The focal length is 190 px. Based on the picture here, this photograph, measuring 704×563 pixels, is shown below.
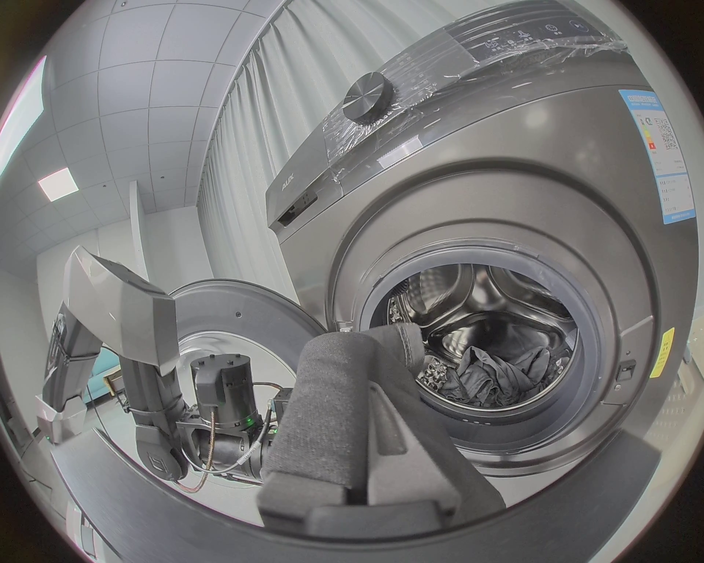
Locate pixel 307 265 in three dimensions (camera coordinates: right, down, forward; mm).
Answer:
(-78, -28, 326)

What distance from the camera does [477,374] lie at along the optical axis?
31.7cm

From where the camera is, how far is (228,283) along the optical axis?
0.922 feet

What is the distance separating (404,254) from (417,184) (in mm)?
75

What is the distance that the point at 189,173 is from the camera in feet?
7.098

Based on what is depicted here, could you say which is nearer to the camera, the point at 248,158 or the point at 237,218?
the point at 248,158

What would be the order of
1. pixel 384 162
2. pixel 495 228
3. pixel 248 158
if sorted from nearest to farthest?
pixel 495 228
pixel 384 162
pixel 248 158

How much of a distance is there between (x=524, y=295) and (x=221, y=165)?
9.010 ft

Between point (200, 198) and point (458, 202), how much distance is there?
4135 millimetres

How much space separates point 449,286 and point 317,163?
406 mm

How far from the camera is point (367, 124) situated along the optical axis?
161 millimetres

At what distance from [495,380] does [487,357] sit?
0.051 metres

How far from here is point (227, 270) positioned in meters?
2.467

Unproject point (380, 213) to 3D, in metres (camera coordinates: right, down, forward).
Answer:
(0.031, -0.077, 0.207)

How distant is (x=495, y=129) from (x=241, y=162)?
6.379 ft

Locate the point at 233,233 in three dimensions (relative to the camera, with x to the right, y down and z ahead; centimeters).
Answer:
(-133.1, -53.9, 189.6)

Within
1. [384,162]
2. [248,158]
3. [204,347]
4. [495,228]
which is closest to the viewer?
[495,228]

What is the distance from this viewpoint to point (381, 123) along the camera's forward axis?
0.152 metres

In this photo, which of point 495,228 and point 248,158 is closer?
point 495,228

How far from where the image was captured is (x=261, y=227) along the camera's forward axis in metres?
1.428

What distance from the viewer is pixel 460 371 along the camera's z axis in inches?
13.72

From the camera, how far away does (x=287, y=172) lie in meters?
0.289

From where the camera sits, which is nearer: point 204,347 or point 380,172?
point 380,172
